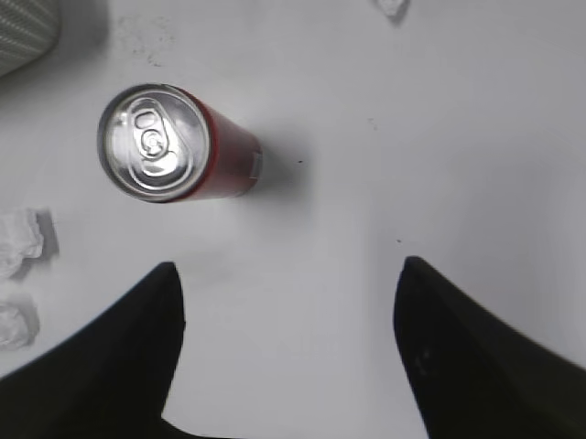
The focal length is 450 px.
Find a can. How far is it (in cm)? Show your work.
Position in the image: (168, 148)
Endpoints: (180, 89), (180, 199)
Apparent span = 199 − 89 = 110 px
Real span ≈ 5.0 cm
Distance = focal length × real span ÷ apparent span = 450 × 5.0 ÷ 110 = 20.5 cm
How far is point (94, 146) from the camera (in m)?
0.355
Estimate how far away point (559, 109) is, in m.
0.320
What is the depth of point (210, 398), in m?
0.352
